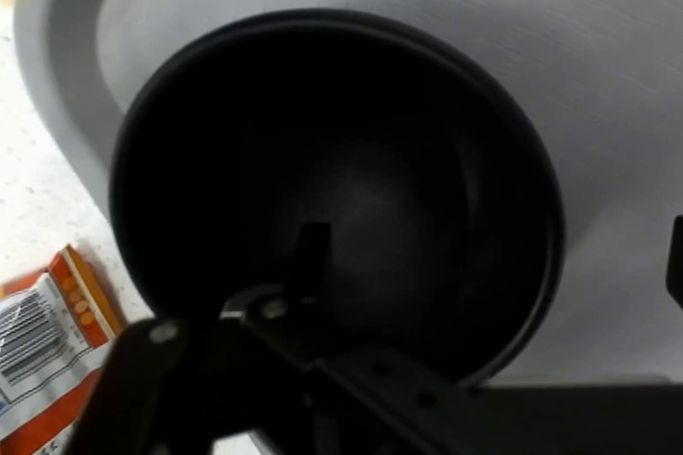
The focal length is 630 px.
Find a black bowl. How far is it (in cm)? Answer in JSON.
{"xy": [314, 118], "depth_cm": 19.5}
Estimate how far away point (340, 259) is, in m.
0.22
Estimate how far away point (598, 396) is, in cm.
9.1
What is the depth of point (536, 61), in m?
0.20
